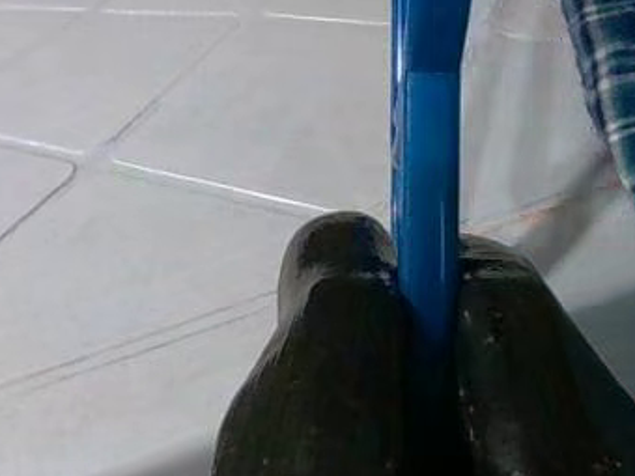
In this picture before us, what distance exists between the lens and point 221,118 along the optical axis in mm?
264

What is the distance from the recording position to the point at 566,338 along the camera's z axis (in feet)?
0.221

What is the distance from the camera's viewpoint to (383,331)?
68 mm

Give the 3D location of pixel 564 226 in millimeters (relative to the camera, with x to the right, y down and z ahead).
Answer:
(60, -3, 181)

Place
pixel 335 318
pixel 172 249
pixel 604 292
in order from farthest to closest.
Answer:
pixel 172 249 → pixel 604 292 → pixel 335 318

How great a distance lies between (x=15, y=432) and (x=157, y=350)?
0.034m

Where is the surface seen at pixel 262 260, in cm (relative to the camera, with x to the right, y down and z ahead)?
(-1.4, 0.6, 19.5)

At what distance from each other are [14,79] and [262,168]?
0.576 feet

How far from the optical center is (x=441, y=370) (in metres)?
0.073

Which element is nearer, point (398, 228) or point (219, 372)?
point (398, 228)

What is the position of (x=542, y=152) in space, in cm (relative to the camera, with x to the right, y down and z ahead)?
(6.2, -2.3, 20.5)

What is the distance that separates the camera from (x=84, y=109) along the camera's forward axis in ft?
0.981

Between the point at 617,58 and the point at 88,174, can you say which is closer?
the point at 617,58

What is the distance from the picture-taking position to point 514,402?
2.44 inches

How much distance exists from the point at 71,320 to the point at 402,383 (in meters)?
0.149

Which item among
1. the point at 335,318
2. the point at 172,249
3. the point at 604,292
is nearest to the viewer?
the point at 335,318

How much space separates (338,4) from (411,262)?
268 millimetres

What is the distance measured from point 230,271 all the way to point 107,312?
0.107 feet

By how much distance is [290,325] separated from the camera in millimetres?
72

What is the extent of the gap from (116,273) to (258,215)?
41 mm

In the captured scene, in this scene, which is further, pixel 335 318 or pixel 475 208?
pixel 475 208

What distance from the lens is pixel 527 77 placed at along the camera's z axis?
23.6 cm

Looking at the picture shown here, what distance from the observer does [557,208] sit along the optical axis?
0.611 ft
